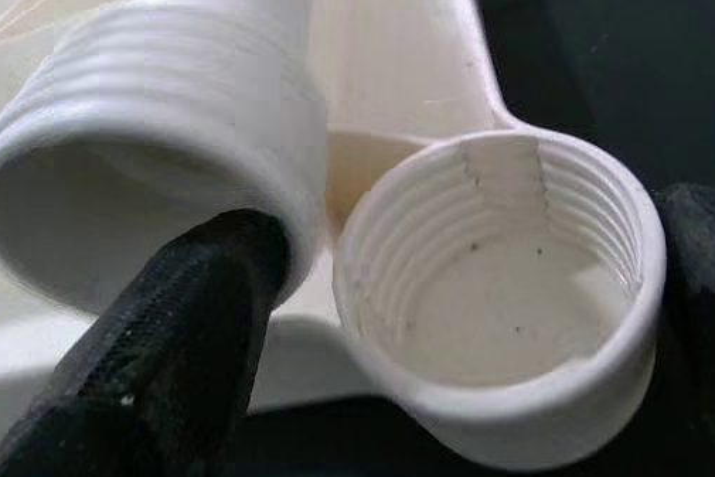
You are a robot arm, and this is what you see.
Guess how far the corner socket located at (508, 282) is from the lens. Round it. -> Close to 5in.
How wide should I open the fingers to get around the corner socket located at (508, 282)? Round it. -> Looks like 2in.
